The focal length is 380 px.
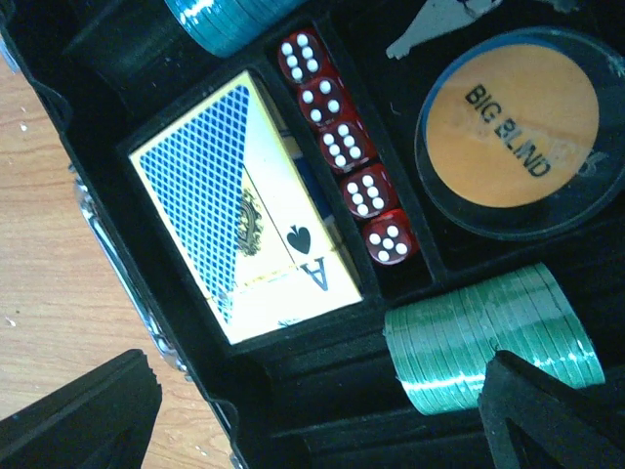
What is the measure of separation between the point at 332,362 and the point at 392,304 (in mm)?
52

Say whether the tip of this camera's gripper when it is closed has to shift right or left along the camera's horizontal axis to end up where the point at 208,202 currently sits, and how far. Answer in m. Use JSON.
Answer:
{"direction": "left", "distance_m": 0.041}

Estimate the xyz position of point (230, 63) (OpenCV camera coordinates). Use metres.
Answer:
(-0.029, -0.059, 0.132)

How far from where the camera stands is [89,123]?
154 mm

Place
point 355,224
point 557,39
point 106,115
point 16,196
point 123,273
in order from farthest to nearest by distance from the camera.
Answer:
point 16,196 → point 123,273 → point 106,115 → point 355,224 → point 557,39

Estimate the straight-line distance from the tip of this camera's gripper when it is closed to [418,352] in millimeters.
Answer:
43

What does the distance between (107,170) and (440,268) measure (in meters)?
0.134

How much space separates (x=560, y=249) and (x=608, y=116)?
40 mm

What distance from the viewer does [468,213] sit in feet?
0.414

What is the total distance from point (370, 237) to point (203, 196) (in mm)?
66

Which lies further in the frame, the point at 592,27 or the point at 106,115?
the point at 106,115

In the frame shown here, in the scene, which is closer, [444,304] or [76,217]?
[444,304]

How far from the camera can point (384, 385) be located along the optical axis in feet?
0.541

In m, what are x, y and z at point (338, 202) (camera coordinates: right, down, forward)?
(0.009, -0.011, 0.139)

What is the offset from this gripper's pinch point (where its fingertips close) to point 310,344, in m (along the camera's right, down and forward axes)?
(-0.002, 0.016, 0.076)

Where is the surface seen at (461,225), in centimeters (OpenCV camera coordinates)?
(4.8, -0.3, 12.4)

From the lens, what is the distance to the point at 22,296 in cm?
24.4

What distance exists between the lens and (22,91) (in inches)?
7.79

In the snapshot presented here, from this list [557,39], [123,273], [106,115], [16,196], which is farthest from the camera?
[16,196]

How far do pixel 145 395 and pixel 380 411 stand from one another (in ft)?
0.327

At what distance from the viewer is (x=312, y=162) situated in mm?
138

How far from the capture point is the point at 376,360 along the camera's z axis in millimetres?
164

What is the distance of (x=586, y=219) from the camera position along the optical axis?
0.377 feet

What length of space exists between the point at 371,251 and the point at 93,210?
142mm

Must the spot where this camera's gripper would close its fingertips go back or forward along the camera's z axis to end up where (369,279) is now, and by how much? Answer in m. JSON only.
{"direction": "forward", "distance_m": 0.045}

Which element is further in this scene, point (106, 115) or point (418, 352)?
point (106, 115)

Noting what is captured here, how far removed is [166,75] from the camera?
0.160 metres
